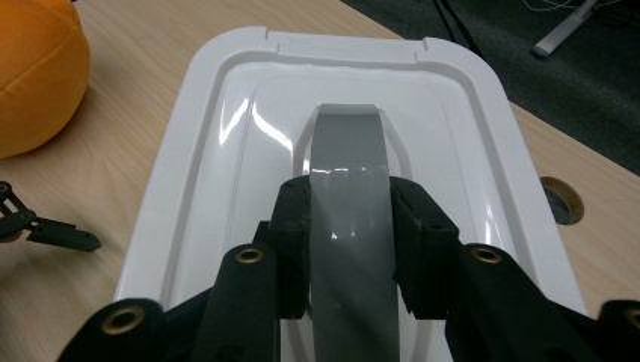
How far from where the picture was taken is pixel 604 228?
0.290m

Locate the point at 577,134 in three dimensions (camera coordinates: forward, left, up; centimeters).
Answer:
(120.6, -95.6, 17.0)

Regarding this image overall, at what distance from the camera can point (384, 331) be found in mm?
92

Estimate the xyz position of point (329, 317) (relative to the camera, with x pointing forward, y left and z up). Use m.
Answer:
(0.092, -0.003, -0.039)

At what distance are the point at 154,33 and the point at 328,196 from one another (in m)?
0.378

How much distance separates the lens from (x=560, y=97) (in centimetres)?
129.3

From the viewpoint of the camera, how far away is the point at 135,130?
307 mm

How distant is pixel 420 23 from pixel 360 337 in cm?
161.2

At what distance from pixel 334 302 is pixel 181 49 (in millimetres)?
362

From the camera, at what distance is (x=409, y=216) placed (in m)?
0.084

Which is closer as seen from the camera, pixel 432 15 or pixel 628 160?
pixel 628 160

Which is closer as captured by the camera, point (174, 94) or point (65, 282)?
point (65, 282)

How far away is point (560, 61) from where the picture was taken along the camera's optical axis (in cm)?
140.0

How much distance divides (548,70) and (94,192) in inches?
65.23

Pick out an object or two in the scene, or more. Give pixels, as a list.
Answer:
- white lid [227,97]

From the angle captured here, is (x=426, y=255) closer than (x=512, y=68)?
Yes

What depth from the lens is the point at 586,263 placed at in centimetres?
27.2

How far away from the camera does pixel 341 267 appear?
92mm
